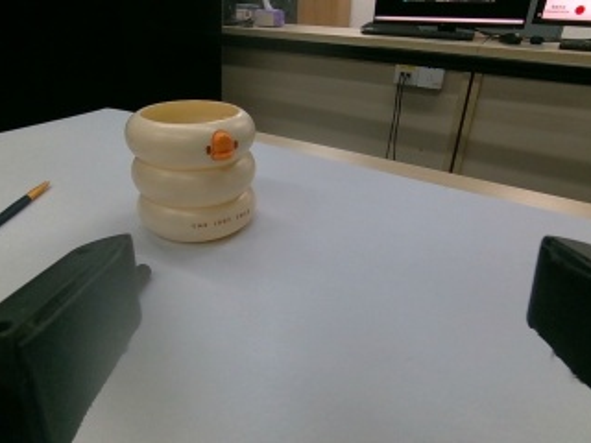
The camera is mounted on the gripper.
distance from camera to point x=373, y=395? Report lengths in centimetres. 20.9cm
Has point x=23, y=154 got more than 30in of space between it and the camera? no
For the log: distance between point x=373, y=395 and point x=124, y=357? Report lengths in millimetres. 138mm
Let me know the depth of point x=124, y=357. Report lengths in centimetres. 22.4cm
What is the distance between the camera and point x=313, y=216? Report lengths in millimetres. 381mm
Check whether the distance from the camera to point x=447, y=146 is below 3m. yes
